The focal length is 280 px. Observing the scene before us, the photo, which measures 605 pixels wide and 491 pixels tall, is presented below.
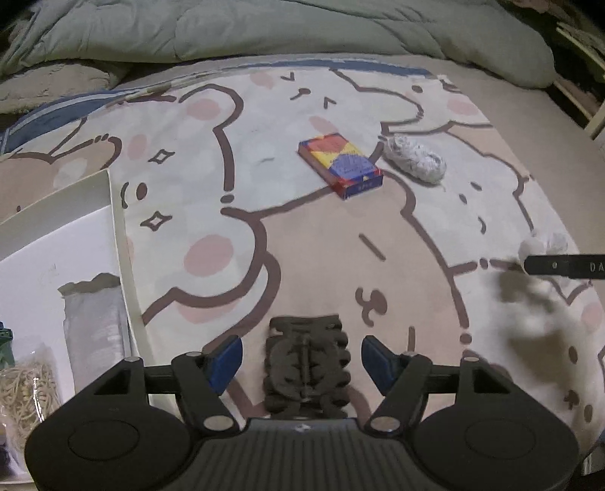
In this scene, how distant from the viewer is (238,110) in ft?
1.072

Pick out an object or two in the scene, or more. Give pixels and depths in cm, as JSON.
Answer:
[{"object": "speckled wad", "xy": [415, 158], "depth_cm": 29.4}, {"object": "white tray", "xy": [117, 234], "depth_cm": 20.4}, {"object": "bear-print sheet", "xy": [321, 242], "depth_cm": 26.4}, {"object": "card box", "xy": [340, 165], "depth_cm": 29.2}]

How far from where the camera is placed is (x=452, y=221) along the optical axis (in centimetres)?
29.2

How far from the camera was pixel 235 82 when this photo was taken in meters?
0.338

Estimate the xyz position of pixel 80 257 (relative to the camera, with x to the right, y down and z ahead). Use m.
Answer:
(-0.233, -0.020, 0.230)

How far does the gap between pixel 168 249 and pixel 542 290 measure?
1.440ft

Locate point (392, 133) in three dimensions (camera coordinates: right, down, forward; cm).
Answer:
(12.8, -20.2, 35.1)

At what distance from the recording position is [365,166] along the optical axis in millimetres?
296

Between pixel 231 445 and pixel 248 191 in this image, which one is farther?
pixel 248 191

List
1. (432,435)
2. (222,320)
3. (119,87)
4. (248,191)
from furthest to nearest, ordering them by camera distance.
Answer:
(119,87) > (248,191) > (222,320) > (432,435)

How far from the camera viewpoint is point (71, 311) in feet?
0.642

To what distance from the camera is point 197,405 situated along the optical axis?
0.068 m

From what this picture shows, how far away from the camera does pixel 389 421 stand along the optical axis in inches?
2.41

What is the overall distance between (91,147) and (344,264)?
0.390m

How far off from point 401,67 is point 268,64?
12.15 inches

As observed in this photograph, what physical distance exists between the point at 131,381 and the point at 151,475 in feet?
0.142

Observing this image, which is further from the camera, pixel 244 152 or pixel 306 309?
pixel 244 152

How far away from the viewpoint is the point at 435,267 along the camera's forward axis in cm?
26.3
